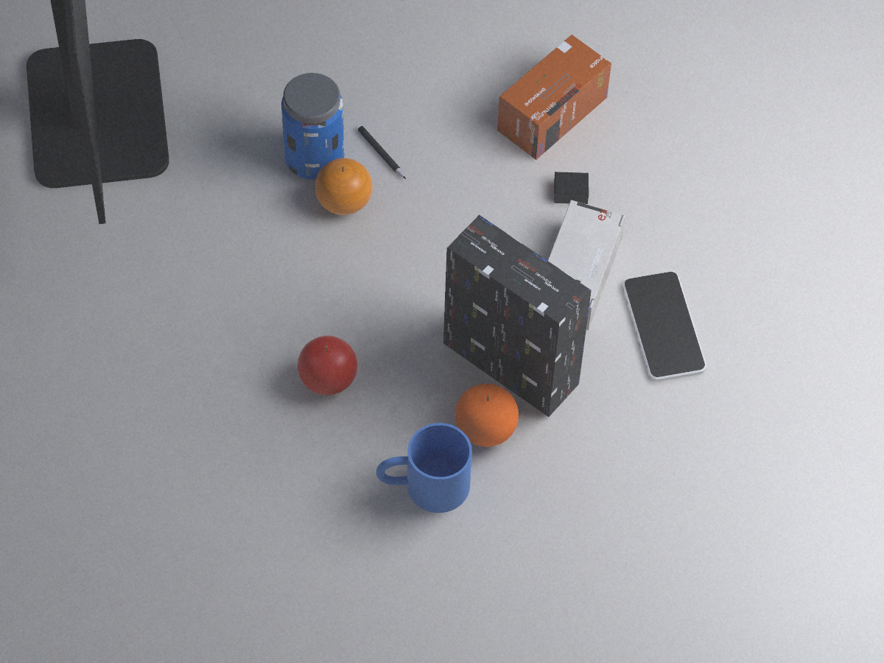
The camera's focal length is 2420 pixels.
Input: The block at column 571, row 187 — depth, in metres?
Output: 3.04 m
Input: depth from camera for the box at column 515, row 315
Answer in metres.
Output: 2.77 m
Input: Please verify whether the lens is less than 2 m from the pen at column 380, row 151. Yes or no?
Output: no
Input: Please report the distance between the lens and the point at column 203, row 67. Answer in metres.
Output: 3.16 m
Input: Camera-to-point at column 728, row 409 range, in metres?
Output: 2.90 m
